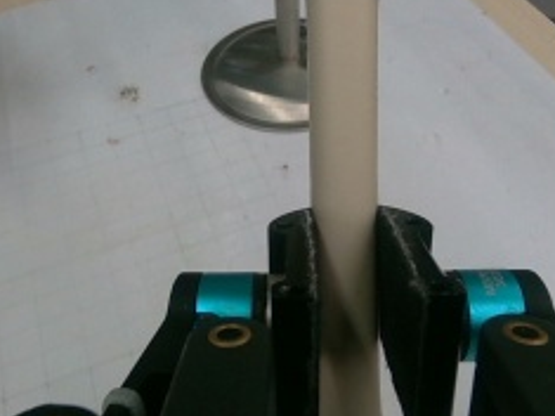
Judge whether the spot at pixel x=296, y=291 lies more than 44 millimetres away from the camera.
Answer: Yes.
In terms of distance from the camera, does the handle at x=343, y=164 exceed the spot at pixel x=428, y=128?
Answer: No.
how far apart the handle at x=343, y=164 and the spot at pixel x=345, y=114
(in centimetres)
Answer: 0.9 centimetres or so.
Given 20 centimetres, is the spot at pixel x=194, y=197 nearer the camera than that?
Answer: No.
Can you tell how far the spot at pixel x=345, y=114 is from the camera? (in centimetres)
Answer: It's about 9.7 centimetres away.
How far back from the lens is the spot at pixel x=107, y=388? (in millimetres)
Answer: The depth is 285 millimetres.
